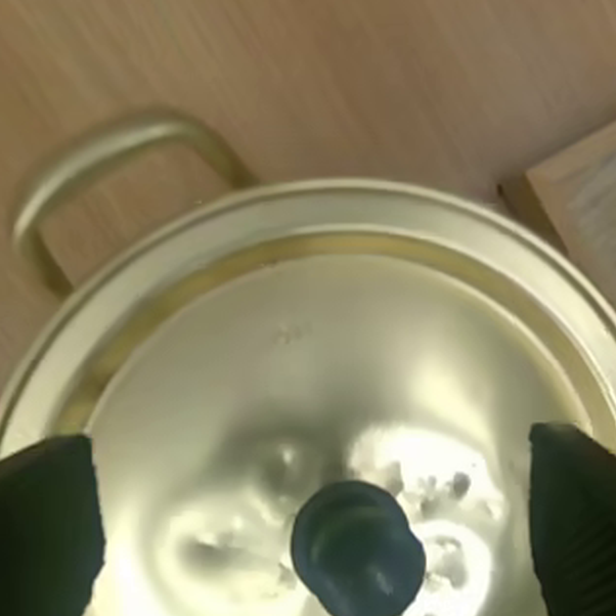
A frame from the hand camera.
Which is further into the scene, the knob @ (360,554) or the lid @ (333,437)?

My answer is the lid.

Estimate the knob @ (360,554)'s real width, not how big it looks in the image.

The knob @ (360,554): about 3.1 centimetres.

